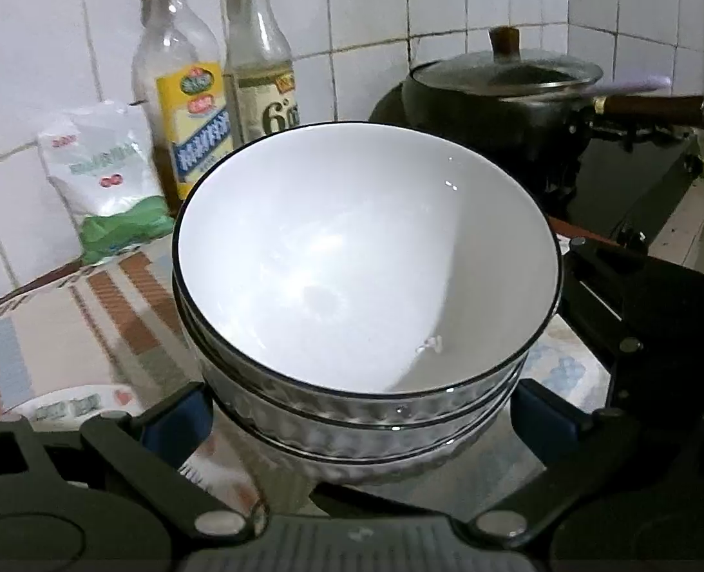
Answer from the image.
camera depth of the surface at (642, 324) ... 14.9 cm
greater camera distance (the surface at (265, 280), the surface at (692, 131)) ... the surface at (692, 131)
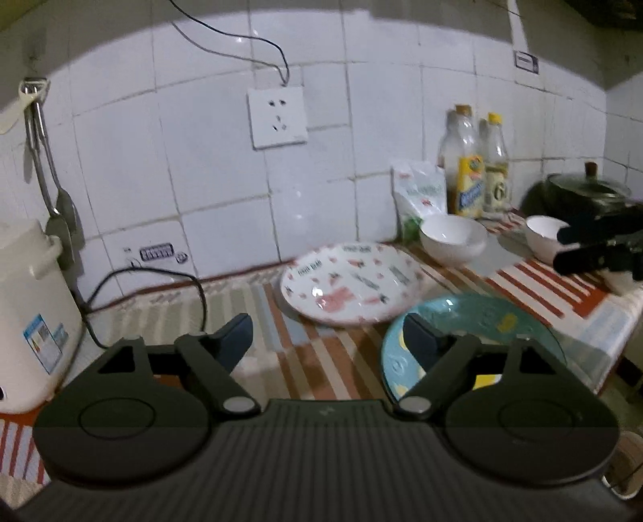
camera depth of the surface at (320, 119) ... 45.8 cm
greater camera distance (the surface at (118, 167), the surface at (472, 36)) ... the surface at (472, 36)
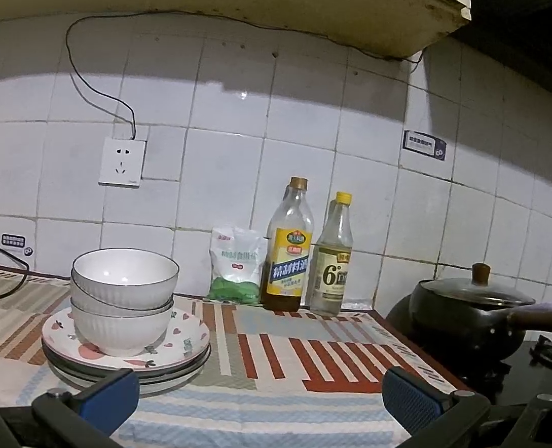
camera depth of the surface at (83, 50) ... 67.1 cm
greater camera distance (the surface at (302, 7), the surface at (193, 350)) ... the surface at (302, 7)
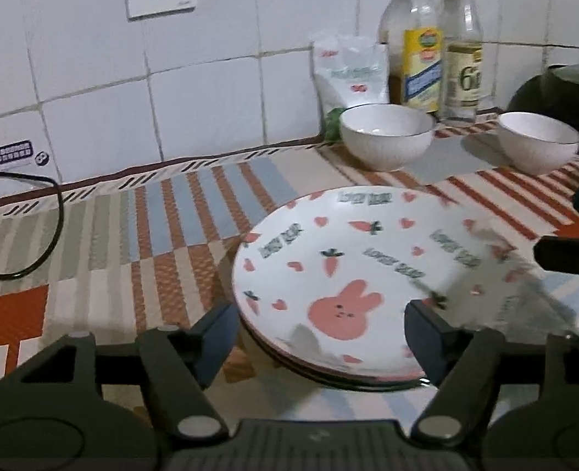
camera depth of the surface at (48, 68) ... 42.6 cm
greater camera distance (the surface at (278, 82), the surface at (110, 338)) ... the surface at (278, 82)
